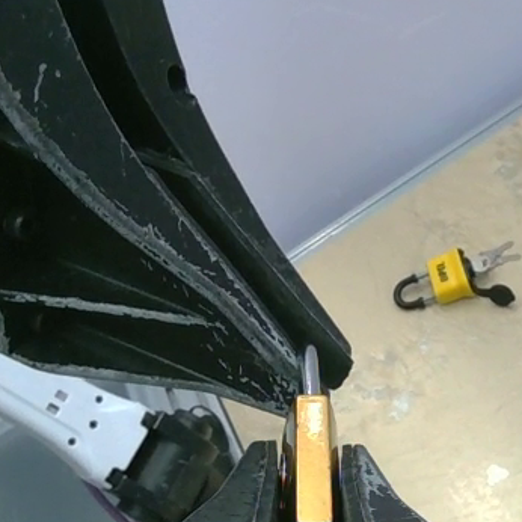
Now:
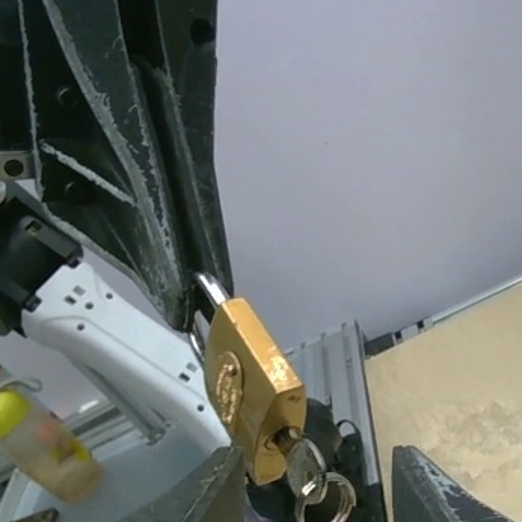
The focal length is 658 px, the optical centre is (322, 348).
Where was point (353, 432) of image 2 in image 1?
[206, 414]
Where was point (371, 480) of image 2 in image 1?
[237, 458]
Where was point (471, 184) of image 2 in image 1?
[273, 143]
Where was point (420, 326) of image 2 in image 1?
hidden
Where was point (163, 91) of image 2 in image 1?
moved
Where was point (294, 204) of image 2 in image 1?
hidden
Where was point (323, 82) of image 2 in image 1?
hidden
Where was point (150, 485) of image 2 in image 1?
out of view
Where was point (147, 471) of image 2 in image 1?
out of view
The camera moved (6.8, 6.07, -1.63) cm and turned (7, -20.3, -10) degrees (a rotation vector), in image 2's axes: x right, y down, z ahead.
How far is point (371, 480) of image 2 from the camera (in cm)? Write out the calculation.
Same point in image 1: (237, 458)
Lens distortion: small
Corrected for the turn = (237, 458) rotated by (-7, 20.3, 10) degrees = (447, 549)
Parallax in x = 447 - 371 = 76 px
Pixels from centre = 447 - 322 = 125 px
Depth = (focal length * move right - pixels from centre * move ahead) / parallax = (658 * 6.8 - 125 * (-1.63)) / 76 = (4474.4 - (-203.75)) / 76 = 4678.15 / 76 = 61.6 cm
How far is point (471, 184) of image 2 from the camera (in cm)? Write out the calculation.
Same point in image 1: (273, 143)
Lens distortion: small
Corrected for the turn = (273, 143) rotated by (-7, 20.3, 10) degrees = (539, 237)
Parallax in x = 539 - 471 = 68 px
Pixels from centre = 539 - 322 = 217 px
Depth = (focal length * move right - pixels from centre * move ahead) / parallax = (658 * 6.8 - 217 * (-1.63)) / 68 = (4474.4 - (-353.71)) / 68 = 4828.11 / 68 = 71.0 cm
